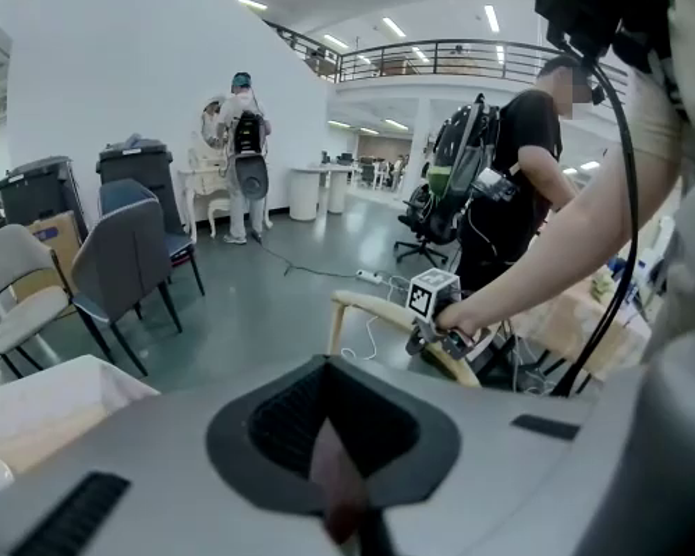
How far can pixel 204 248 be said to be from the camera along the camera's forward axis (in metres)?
1.80

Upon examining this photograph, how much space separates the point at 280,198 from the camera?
110.50 inches

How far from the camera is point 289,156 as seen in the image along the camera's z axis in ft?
8.52

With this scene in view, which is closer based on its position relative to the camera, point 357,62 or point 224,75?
point 224,75

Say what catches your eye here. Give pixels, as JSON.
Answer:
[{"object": "backrest", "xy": [380, 314]}]

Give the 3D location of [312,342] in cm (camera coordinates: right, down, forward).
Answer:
(-19.7, 37.5, 119.4)

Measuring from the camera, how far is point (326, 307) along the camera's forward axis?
1.47 metres

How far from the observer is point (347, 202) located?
4174 millimetres

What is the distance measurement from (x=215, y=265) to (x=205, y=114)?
5.444 ft

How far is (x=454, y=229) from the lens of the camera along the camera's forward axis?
1.85 metres

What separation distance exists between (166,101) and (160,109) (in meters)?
0.10

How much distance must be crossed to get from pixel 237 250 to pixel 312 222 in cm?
127.4

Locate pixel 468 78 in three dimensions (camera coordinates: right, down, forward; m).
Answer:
(2.133, -3.208, 2.362)

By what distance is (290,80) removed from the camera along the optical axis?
6.636ft

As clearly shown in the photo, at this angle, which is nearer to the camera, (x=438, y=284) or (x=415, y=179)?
(x=438, y=284)

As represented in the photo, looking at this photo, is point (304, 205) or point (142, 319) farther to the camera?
point (304, 205)

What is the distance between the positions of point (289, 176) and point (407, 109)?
126.18 inches

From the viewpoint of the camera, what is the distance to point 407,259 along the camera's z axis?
7.612ft
